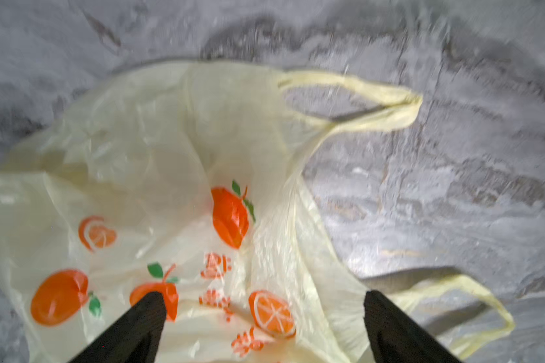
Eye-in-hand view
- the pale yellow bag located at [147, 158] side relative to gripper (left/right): left
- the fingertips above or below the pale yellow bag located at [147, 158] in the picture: below
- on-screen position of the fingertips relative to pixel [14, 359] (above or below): above
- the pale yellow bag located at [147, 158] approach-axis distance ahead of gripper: 12.3 centimetres
